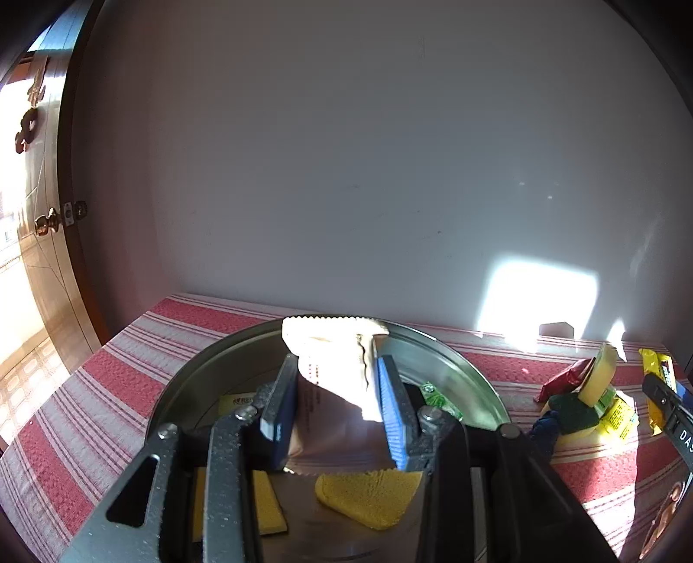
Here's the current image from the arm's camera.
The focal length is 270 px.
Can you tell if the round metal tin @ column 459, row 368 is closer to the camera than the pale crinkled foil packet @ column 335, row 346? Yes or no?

no

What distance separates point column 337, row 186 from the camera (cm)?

33.3

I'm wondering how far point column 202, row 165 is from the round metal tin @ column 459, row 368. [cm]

45.5

